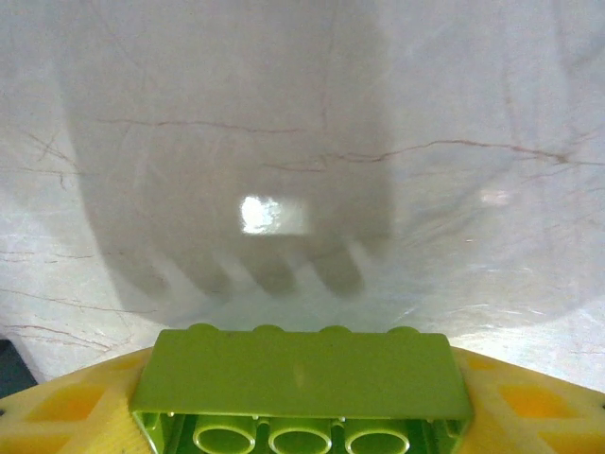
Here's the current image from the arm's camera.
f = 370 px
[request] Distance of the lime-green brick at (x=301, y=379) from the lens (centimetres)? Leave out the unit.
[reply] 7.1
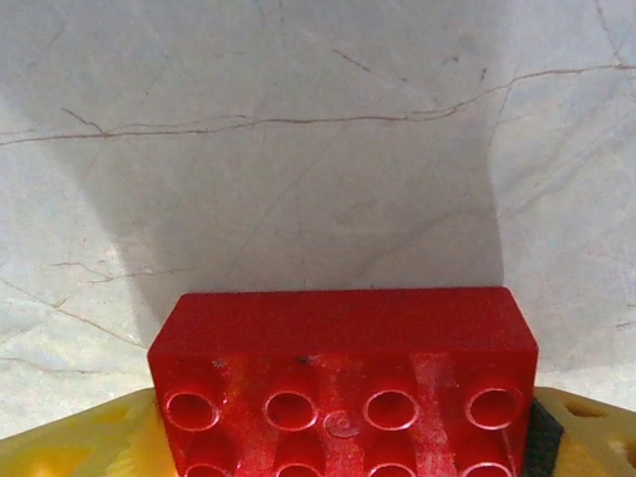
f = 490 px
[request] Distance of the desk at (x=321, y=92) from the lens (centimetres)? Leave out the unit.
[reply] 8.1
